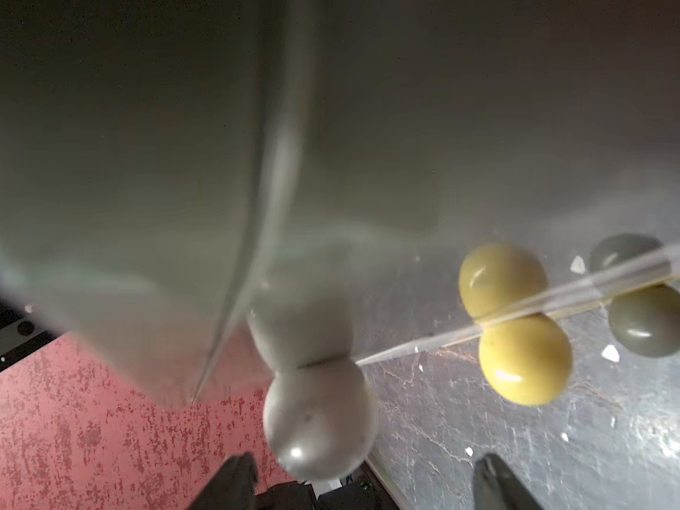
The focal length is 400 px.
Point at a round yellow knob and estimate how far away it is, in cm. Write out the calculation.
Location: (525, 348)
Edge pixels: (483, 372), (571, 351)
Span in the image = sqrt((571 - 483)**2 + (372 - 351)**2) = 90 px
Physical span ~ 2.7 cm
Depth = focal length * physical span / span in the image = 400 * 2.7 / 90 = 12.0 cm
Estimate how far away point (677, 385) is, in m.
0.18
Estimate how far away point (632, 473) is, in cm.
20.7
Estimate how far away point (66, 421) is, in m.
0.61
